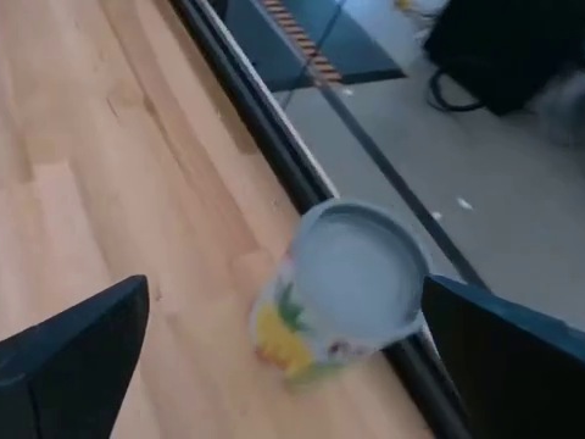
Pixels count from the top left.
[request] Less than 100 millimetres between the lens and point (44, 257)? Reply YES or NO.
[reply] NO
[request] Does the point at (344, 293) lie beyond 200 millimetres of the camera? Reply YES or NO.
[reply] NO
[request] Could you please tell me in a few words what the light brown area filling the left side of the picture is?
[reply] A wooden tabletop
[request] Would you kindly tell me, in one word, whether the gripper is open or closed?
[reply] Open
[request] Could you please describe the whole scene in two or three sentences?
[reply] A can-shaped container with a colourful label and a grey top stands near the dark edge of a light wooden surface, between two dark gripper fingers. Beyond the edge is a grey floor with a dark object, a cable and a strip of orange-and-black stripes. The image is somewhat blurry.
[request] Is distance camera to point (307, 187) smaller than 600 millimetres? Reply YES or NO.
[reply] YES
